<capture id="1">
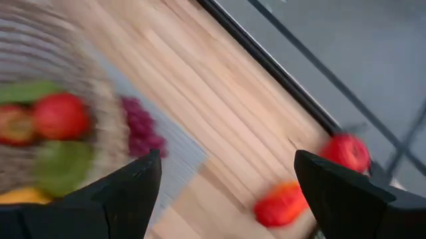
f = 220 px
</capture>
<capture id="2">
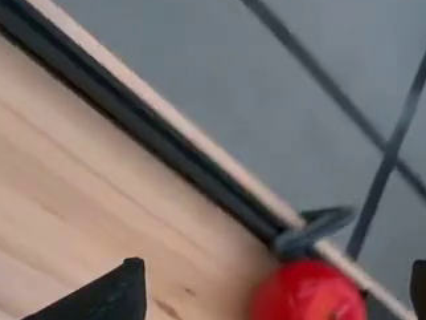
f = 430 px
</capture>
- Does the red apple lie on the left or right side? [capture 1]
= left
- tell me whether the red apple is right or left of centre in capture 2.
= right
